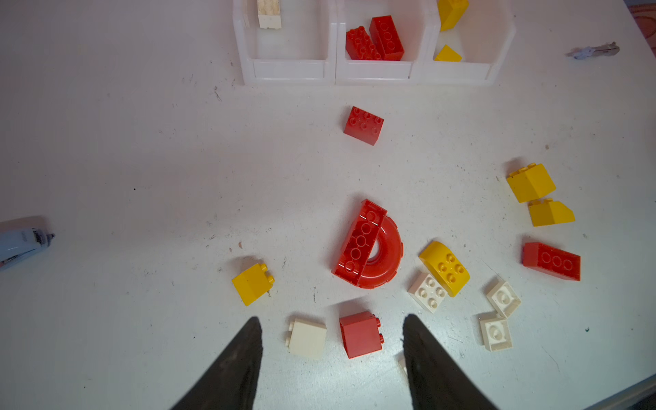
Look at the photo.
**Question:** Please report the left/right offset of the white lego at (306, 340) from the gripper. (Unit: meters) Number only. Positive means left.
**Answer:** +0.026

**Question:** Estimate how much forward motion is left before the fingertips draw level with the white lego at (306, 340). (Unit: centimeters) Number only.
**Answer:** 10.2

